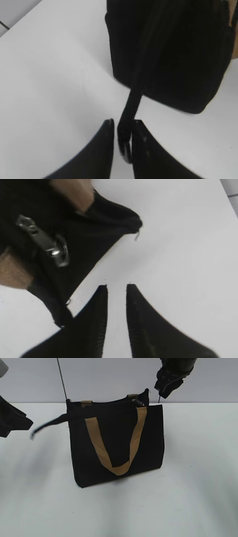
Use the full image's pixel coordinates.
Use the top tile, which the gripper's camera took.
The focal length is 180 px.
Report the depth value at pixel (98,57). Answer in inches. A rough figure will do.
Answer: approximately 14 in
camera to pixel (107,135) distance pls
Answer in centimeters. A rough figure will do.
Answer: approximately 9 cm
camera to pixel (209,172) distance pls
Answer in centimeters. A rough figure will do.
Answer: approximately 26 cm
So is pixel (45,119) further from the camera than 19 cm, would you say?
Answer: yes
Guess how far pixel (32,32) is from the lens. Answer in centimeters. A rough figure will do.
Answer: approximately 39 cm
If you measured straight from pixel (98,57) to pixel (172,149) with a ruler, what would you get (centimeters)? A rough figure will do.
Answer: approximately 20 cm
